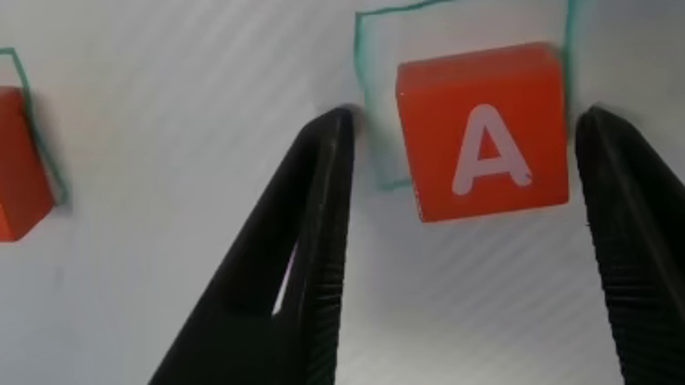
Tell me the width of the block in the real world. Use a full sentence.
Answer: The width of the block is 2.9 cm.
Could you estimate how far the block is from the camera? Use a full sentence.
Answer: The block has a depth from the camera of 10.8 cm.
